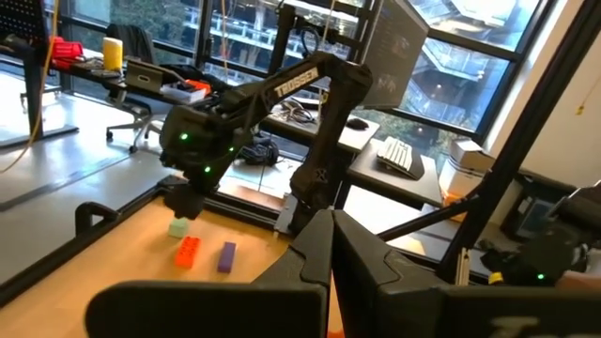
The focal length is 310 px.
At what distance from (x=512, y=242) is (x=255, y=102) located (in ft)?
11.59

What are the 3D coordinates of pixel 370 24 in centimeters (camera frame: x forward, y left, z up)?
(86.8, -19.3, 42.2)

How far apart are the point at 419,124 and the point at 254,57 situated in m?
2.04

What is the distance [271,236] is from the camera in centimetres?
73.4

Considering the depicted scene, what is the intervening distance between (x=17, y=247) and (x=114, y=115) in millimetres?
2337

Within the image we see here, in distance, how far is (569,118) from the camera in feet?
8.50

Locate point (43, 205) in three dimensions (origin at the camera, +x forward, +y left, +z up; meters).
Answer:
(1.964, 1.701, -0.219)

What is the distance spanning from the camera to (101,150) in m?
2.86

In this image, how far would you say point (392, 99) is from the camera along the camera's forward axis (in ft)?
4.22

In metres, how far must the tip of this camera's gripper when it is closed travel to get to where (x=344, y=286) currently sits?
0.03

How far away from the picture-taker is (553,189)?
2965 millimetres

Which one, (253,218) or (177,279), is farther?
(253,218)

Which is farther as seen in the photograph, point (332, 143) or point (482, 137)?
point (482, 137)

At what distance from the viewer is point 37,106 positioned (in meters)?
2.46

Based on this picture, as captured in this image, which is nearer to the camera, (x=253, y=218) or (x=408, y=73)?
(x=253, y=218)

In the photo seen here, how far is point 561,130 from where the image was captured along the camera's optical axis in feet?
8.66

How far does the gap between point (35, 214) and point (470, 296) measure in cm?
251.4

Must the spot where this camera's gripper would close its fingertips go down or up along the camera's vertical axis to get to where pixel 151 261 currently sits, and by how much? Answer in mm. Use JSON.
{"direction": "down", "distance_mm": 149}

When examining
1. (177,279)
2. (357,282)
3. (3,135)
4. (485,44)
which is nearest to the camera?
(357,282)

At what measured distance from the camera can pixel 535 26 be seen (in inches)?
119.44

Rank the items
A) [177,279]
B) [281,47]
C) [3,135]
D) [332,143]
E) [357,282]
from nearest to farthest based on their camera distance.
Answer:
1. [357,282]
2. [177,279]
3. [332,143]
4. [281,47]
5. [3,135]

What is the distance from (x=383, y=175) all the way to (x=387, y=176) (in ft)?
0.07

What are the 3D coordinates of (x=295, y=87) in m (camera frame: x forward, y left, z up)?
(0.592, 0.016, 0.164)

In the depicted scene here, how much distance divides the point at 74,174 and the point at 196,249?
2.39 m

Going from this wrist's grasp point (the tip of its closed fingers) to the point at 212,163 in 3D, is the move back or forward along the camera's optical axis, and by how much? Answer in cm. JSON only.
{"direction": "forward", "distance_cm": 40.7}

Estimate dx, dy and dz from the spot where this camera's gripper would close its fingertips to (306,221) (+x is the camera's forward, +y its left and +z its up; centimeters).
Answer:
(61.7, 0.2, -9.9)

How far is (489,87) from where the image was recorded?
10.878ft
